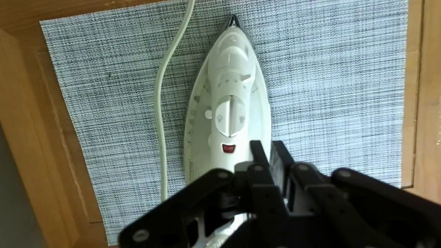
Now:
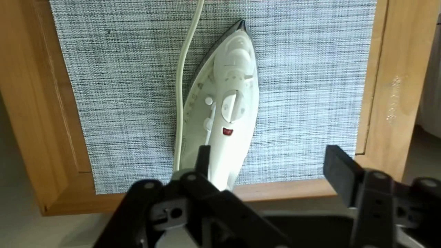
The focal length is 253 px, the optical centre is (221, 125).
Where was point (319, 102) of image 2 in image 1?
[350, 129]
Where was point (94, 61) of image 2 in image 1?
[97, 106]
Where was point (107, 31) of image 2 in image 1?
[108, 74]
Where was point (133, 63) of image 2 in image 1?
[137, 105]
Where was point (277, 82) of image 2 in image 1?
[296, 111]
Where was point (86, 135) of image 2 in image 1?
[94, 184]
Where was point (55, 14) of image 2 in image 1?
[55, 63]
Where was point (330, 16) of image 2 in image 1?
[353, 31]
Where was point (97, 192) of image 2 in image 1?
[109, 243]
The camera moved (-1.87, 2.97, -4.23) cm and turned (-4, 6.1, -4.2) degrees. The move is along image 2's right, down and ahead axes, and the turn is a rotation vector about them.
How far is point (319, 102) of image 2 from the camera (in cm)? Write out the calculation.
Match in image 1: (350, 129)
Lens distortion: small
Corrected for the turn = (350, 129) rotated by (4, -6.1, 4.2) degrees = (318, 120)
Disparity in y = 120 - 102 = 18 px
Pixels from centre = 120 - 125 = -5 px
Depth = (focal length * move down - pixels from centre * move ahead) / disparity = (253 * 2.97 - (-5) * (-4.23)) / 18 = (751.41 - 21.15) / 18 = 730.26 / 18 = 40.6 cm
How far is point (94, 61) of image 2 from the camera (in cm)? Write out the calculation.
Match in image 1: (97, 106)
Lens distortion: small
Corrected for the turn = (97, 106) rotated by (4, -6.1, 4.2) degrees = (63, 76)
Disparity in x = 63 - 94 = -31 px
Pixels from centre = 63 - 221 = -158 px
Depth = (focal length * move right - pixels from centre * move ahead) / disparity = (253 * (-1.87) - (-158) * (-4.23)) / (-31) = (-473.11 - 668.34) / (-31) = -1141.45 / (-31) = 36.8 cm
